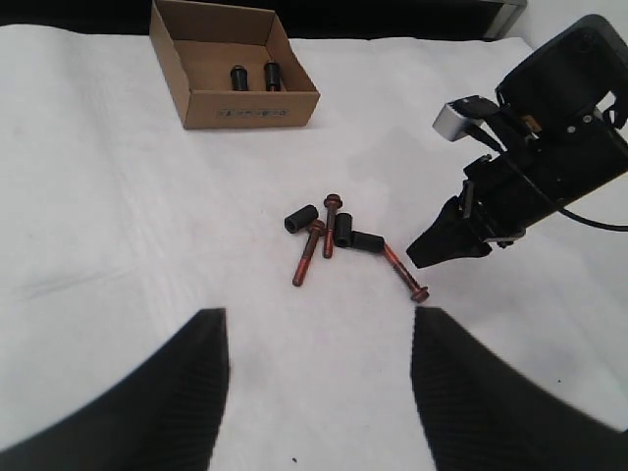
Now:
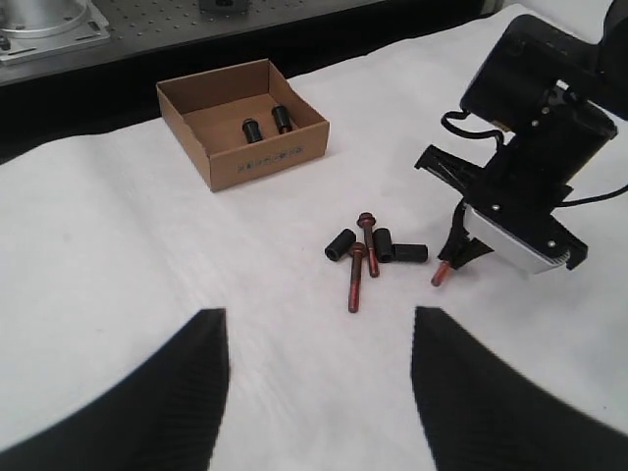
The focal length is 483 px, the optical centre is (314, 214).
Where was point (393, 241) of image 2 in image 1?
[353, 228]
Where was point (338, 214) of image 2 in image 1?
[304, 187]
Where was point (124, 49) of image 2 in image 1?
out of view
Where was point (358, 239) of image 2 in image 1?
[320, 218]
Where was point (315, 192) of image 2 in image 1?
[288, 159]
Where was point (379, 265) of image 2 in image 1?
[334, 248]
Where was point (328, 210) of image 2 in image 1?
[296, 180]
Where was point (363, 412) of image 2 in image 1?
[283, 383]
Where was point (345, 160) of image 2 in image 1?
[325, 137]
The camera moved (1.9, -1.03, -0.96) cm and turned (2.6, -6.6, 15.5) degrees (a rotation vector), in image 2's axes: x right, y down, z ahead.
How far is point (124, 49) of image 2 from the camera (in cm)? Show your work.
In image 1: out of view, so can't triangulate
Depth ~ 59.8 cm
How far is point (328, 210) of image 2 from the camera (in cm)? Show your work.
In image 1: (296, 180)
Lens distortion: small
Without the rotation = (296, 180) rotated by (-2.6, 6.6, -15.5) degrees = (346, 200)
Disparity in x = 346 - 328 = 18 px
Pixels from centre = 346 - 314 = 32 px
Depth = (focal length * move right - pixels from centre * move ahead) / disparity = (483 * 1.9 - 32 * (-0.96)) / 18 = (917.7 - (-30.72)) / 18 = 948.42 / 18 = 52.7 cm
